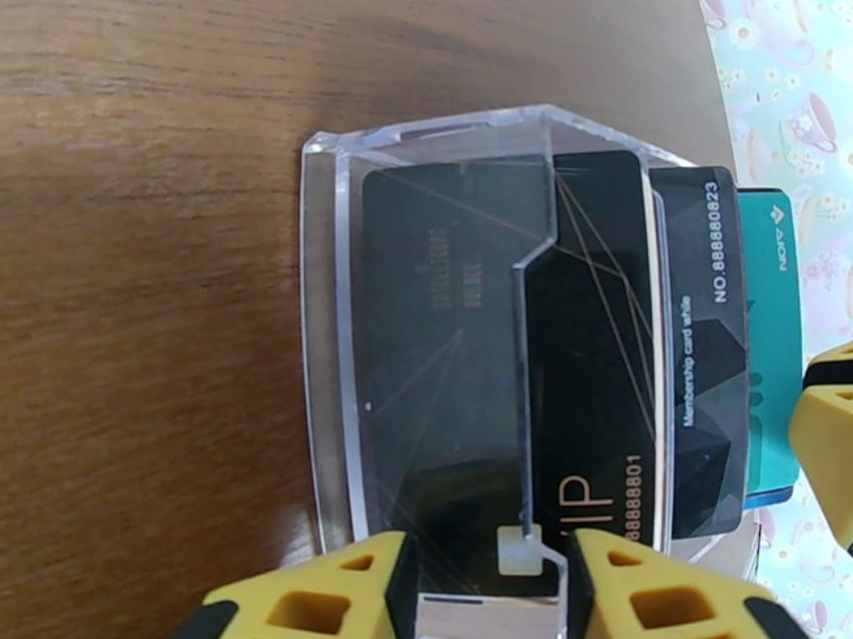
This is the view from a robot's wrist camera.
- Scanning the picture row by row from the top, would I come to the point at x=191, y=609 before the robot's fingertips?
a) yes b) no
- b
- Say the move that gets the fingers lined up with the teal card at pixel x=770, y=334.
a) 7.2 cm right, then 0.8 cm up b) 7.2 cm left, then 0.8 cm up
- a
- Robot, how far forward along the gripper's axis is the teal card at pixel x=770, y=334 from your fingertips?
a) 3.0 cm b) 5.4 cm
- b
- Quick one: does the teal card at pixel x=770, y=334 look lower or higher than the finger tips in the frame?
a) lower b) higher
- b
